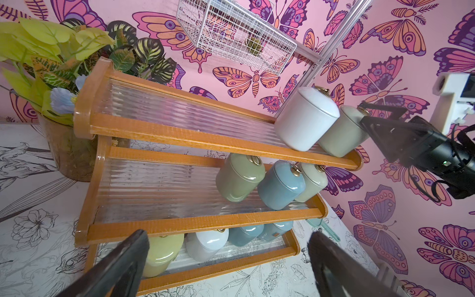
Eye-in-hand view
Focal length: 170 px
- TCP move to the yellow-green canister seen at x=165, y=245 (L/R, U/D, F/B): Left by 11 cm / down by 17 cm / forward by 11 cm
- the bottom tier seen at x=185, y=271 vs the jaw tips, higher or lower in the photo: Lower
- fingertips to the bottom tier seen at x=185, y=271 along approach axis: 13 cm
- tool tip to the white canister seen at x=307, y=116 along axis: 17 cm
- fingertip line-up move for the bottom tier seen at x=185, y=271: Left by 9 cm / down by 27 cm
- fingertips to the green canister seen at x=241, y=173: 19 cm
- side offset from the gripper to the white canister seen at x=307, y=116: Right by 12 cm
